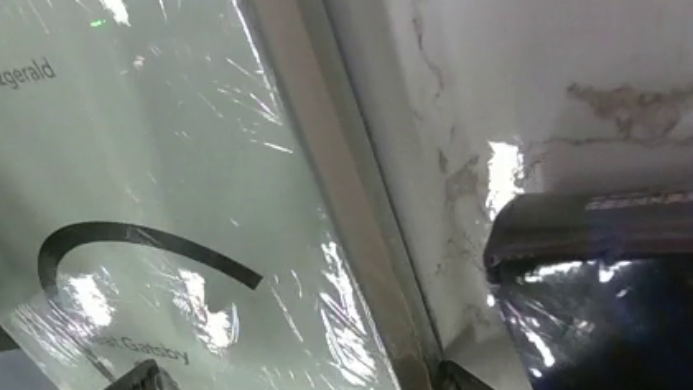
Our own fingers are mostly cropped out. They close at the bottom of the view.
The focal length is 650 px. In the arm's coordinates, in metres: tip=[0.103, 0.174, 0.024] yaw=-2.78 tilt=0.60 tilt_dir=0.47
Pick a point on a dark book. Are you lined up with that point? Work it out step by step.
Dark book: pixel (672, 349)
Going straight down, the gripper lands at: (300, 370)
Offset right in the picture ≈ 0.056 m
Offset up in the picture ≈ 0.064 m
Picture right, in the arm's axes = (cos(yaw), sin(yaw)) = (cos(-2.78), sin(-2.78)) = (-0.935, -0.354)
Picture up, in the arm's axes = (-sin(yaw), cos(yaw)) = (0.354, -0.935)
Move = offset right × picture right + offset up × picture up = 0.056 × (-0.935, -0.354) + 0.064 × (0.354, -0.935) = (-0.030, -0.080) m
Goal = tip + move = (0.103, 0.174) + (-0.030, -0.080) = (0.073, 0.094) m
Length of the move = √((-0.030)² + (-0.080)²) = 0.085 m
Lined up (within 0.02 m)? 0.085 ≥ 0.02, so no
